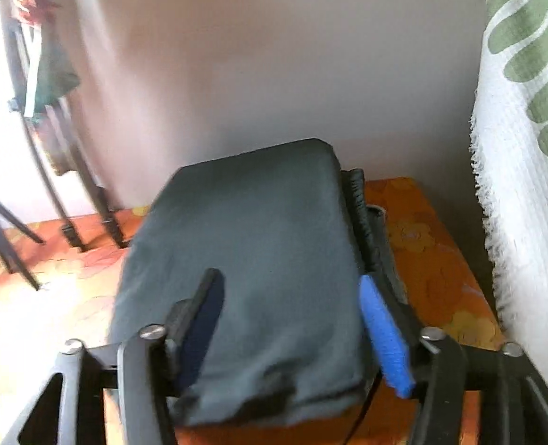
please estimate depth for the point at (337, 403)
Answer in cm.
16.5 centimetres

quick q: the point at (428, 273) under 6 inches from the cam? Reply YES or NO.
NO

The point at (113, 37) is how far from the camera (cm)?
27.7 centimetres

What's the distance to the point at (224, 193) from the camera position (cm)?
30.7 centimetres

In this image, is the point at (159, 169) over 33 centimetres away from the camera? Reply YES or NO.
YES

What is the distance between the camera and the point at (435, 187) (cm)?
45.1 centimetres

